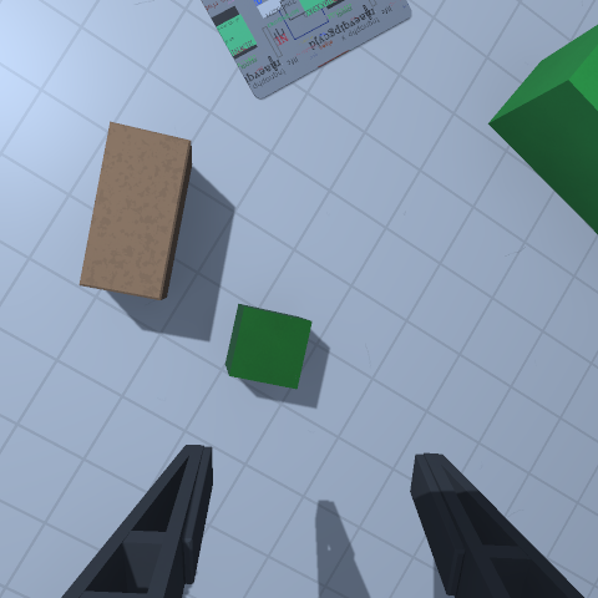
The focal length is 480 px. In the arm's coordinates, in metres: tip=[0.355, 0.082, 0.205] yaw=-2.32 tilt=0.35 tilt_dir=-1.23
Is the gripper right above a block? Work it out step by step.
Block: pixel (268, 346)
Spot straight below the gripper: (253, 375)
Error right in the image ≈ 0.002 m
Error up in the image ≈ 0.017 m
Image right, in the arm's axes = (cos(yaw), sin(yaw)) = (cos(-2.32), sin(-2.32)) = (-0.681, -0.732)
Image up, in the arm's axes = (-sin(yaw), cos(yaw)) = (0.732, -0.681)
Move = error right · image right + error up · image up = 0.002 · (-0.681, -0.732) + 0.017 · (0.732, -0.681) = (0.011, -0.013) m
Target = tip + move = (0.355, 0.082) + (0.011, -0.013) = (0.366, 0.069) m
Length of the move = √(0.011² + (-0.013)²) = 0.017 m
Lined up (within 0.02 m)? 0.017 < 0.02, so yes
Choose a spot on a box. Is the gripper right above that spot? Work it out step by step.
Box: pixel (137, 212)
Spot straight below the gripper: (253, 375)
Error right in the image ≈ -0.049 m
Error up in the image ≈ 0.068 m
Image right, in the arm's axes = (cos(yaw), sin(yaw)) = (cos(-2.32), sin(-2.32)) = (-0.681, -0.732)
Image up, in the arm's axes = (-sin(yaw), cos(yaw)) = (0.732, -0.681)
Move = error right · image right + error up · image up = -0.049 · (-0.681, -0.732) + 0.068 · (0.732, -0.681) = (0.083, -0.010) m
Target = tip + move = (0.355, 0.082) + (0.083, -0.010) = (0.438, 0.072) m
Length of the move = √(0.083² + (-0.010)²) = 0.084 m
Lined up (within 0.02 m)? 0.084 ≥ 0.02, so no
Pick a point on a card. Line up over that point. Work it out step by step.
Card: pixel (297, 34)
Spot straight below the gripper: (253, 375)
Error right in the image ≈ 0.016 m
Error up in the image ≈ 0.157 m
Image right, in the arm's axes = (cos(yaw), sin(yaw)) = (cos(-2.32), sin(-2.32)) = (-0.681, -0.732)
Image up, in the arm's axes = (-sin(yaw), cos(yaw)) = (0.732, -0.681)
Move = error right · image right + error up · image up = 0.016 · (-0.681, -0.732) + 0.157 · (0.732, -0.681) = (0.104, -0.119) m
Target = tip + move = (0.355, 0.082) + (0.104, -0.119) = (0.459, -0.037) m
Length of the move = √(0.104² + (-0.119)²) = 0.158 m
Lined up before the move (within 0.02 m)? 0.158 ≥ 0.02, so no
